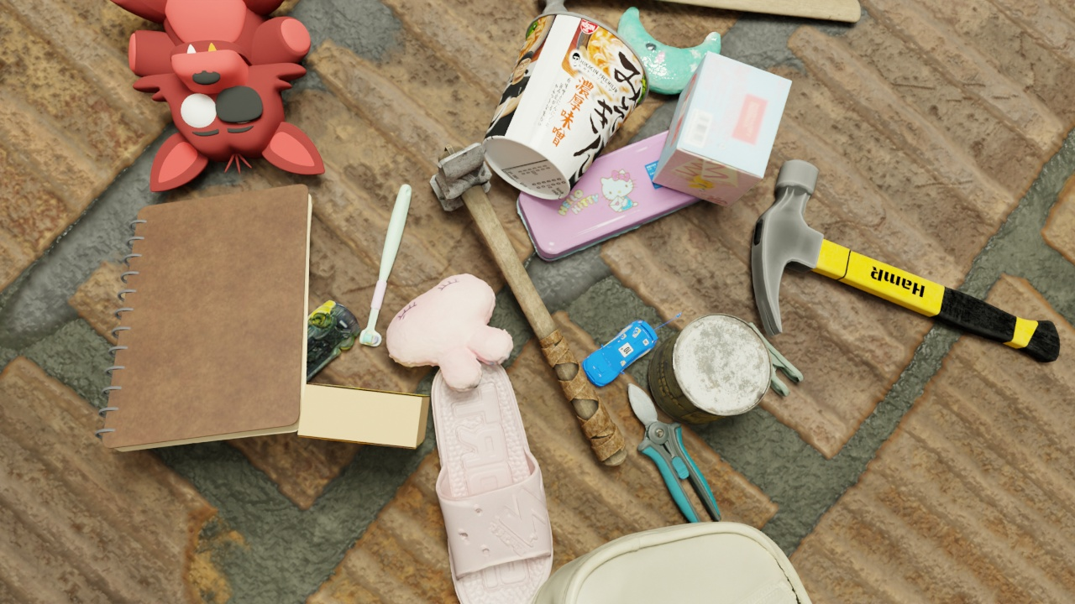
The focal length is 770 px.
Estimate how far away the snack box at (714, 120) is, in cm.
67.9
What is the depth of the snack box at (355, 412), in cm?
64.3
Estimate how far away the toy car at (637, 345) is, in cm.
70.1
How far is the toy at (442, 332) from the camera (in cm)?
68.3
